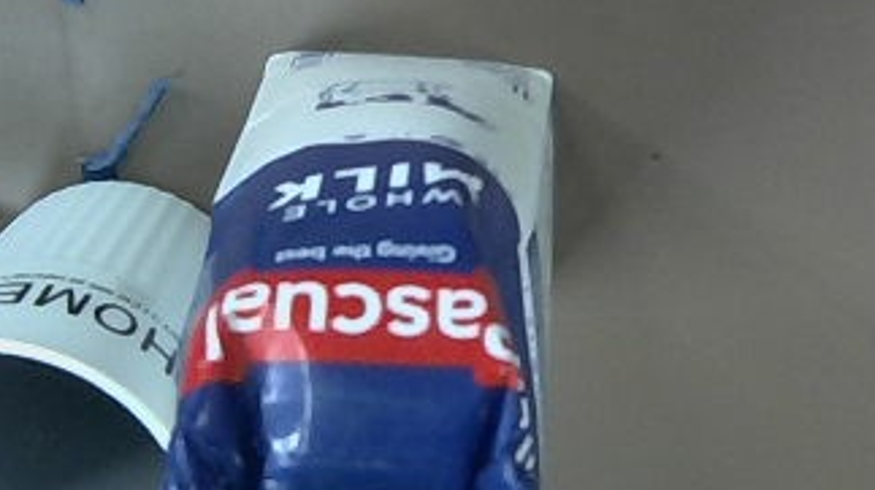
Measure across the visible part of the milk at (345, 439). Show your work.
True size ≈ 5.0 cm
Edge pixels: (170, 426), (540, 454)
Size in pixels = √((540 − 170)² + (454 − 426)²) = 371 px
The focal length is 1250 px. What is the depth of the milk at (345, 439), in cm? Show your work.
Distance from the camera = focal length × true size ÷ size in pixels = 1250 × 5.0 ÷ 371 = 16.8 cm
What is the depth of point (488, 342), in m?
0.17
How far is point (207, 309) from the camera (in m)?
0.18
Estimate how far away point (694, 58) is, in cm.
32.8
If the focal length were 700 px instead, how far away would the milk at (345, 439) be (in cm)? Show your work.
Distance from the camera = focal length × true size ÷ size in pixels = 700 × 5.0 ÷ 371 = 9.4 cm
